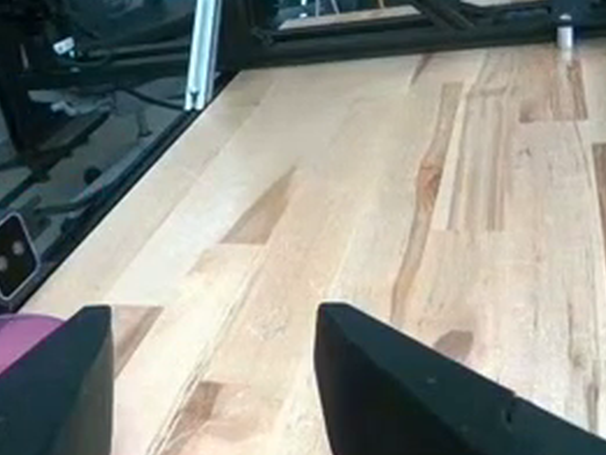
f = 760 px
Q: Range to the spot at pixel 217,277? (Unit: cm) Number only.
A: 44.6
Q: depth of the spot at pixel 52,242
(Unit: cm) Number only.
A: 49.9
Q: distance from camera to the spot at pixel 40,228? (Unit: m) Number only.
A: 0.483
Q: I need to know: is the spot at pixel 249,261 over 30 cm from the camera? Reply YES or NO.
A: YES
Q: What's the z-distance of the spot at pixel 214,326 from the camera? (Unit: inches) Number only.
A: 15.9
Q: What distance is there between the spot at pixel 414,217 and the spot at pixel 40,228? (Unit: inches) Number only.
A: 9.4
